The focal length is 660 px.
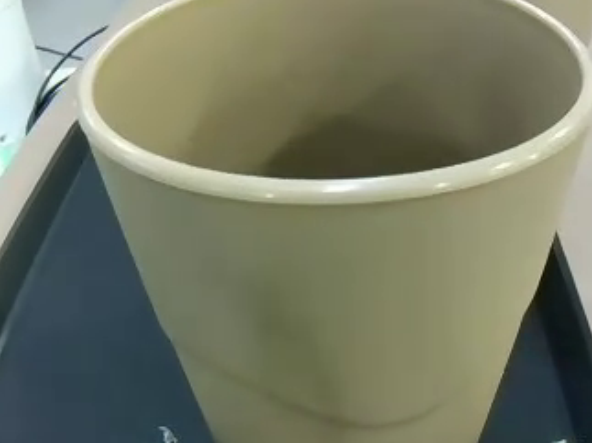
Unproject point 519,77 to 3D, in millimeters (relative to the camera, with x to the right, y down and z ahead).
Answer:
(44, -29, 125)

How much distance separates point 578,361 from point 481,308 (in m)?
0.163

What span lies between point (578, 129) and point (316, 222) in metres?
0.041

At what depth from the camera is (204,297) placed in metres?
0.097

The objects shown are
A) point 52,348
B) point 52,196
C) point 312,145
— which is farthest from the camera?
point 52,196

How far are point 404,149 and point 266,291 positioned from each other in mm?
84

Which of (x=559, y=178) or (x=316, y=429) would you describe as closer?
(x=559, y=178)

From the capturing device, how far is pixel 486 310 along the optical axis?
0.319 feet

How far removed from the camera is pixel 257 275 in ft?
0.284

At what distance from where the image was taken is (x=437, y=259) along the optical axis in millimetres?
84

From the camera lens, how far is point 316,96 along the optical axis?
0.155 metres

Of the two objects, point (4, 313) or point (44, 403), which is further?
point (4, 313)

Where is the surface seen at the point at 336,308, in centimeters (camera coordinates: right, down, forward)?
(0.5, 1.2, 8.8)

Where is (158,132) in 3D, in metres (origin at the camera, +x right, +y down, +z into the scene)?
(-0.028, -0.018, 0.132)

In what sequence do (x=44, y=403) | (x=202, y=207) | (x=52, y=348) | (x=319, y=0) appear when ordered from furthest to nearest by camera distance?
(x=52, y=348), (x=44, y=403), (x=319, y=0), (x=202, y=207)

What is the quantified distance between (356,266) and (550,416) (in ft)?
0.589

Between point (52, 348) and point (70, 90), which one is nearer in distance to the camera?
point (52, 348)

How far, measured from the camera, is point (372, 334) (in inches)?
3.62

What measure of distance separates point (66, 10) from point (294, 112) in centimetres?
335.0

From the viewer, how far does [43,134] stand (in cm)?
41.7

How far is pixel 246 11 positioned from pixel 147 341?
170 millimetres

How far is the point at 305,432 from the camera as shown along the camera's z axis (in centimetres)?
11.5

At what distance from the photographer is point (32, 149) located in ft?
1.320
